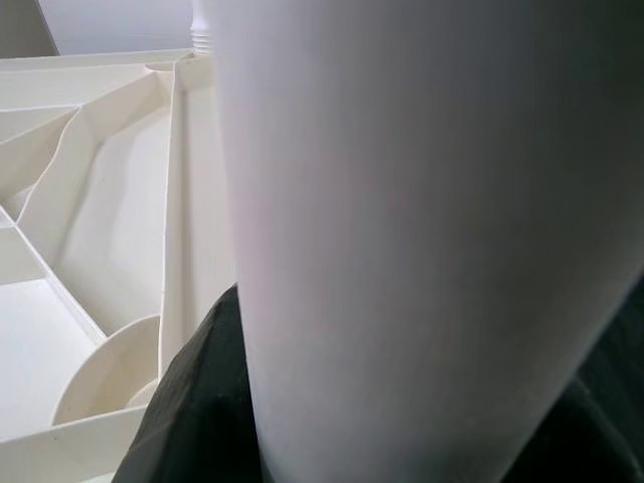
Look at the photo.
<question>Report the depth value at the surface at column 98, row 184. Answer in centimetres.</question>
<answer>~25.8 cm</answer>
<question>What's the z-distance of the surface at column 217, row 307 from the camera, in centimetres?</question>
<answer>~7.5 cm</answer>
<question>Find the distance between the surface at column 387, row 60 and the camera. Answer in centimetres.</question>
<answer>~4.2 cm</answer>
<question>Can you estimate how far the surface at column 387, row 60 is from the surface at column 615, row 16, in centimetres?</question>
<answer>~2.2 cm</answer>
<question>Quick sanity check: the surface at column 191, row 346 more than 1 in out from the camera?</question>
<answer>yes</answer>
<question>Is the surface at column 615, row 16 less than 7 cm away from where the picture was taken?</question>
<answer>yes</answer>
